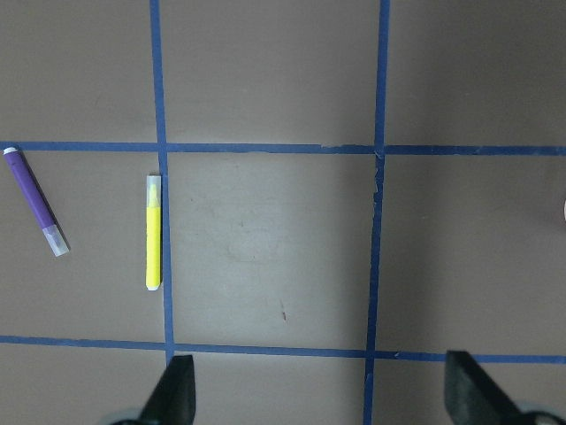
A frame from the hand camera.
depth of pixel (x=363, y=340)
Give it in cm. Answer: 48.1cm
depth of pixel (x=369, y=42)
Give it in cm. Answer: 42.3cm
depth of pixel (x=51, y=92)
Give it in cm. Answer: 45.4cm
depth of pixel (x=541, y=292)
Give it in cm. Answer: 45.7cm
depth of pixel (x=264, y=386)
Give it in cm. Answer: 50.0cm
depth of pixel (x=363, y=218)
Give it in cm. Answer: 45.6cm
